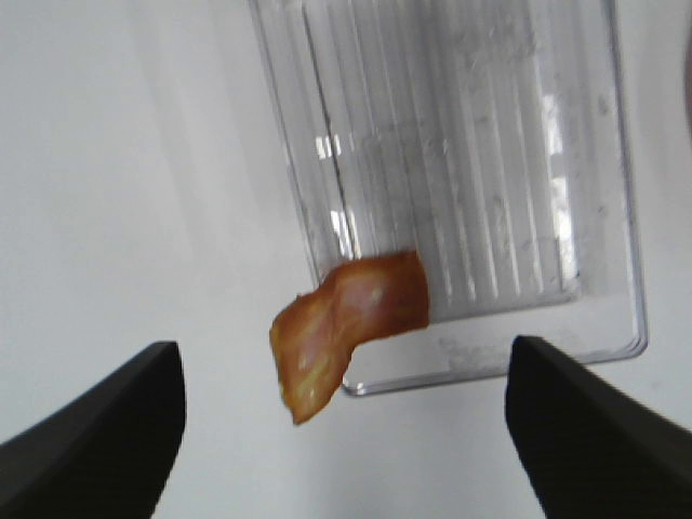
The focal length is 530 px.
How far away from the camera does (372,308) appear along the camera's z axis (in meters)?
0.266

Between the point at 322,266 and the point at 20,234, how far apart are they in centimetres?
15.3

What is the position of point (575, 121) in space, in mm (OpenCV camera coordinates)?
(109, -54, 254)

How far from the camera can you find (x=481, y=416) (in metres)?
0.290

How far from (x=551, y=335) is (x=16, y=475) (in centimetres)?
25.9

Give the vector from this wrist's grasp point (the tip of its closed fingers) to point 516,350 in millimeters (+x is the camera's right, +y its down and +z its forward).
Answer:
(37, -7, -6)

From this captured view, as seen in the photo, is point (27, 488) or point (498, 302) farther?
point (498, 302)

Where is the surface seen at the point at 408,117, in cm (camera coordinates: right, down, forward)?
(3.1, -5.7, 25.6)

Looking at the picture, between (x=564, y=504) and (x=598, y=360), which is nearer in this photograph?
(x=564, y=504)

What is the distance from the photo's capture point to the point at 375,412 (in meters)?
0.290

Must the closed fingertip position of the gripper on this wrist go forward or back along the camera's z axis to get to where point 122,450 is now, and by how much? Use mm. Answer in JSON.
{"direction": "back", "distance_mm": 31}

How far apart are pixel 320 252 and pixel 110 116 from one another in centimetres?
12.1

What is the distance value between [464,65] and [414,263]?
9.7 cm

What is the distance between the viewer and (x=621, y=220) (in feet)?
0.869

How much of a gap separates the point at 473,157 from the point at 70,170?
7.75 inches

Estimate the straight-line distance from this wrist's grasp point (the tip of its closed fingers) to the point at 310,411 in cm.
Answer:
8.0

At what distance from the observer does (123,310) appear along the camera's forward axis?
0.918ft

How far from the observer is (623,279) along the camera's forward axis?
0.271 m

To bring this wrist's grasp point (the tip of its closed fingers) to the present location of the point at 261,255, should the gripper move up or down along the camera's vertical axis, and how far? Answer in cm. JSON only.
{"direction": "up", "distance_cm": 2.1}

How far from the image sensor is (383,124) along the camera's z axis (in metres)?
0.257

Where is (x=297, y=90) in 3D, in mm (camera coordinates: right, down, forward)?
(-22, -69, 254)

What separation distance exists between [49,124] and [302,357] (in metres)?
0.174

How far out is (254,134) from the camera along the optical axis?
0.259 metres

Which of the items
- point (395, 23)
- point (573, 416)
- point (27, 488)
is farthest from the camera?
point (395, 23)

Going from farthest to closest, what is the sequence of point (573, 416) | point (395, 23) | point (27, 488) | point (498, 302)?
point (498, 302) > point (395, 23) > point (573, 416) > point (27, 488)

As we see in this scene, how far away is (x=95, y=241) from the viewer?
27.2 cm
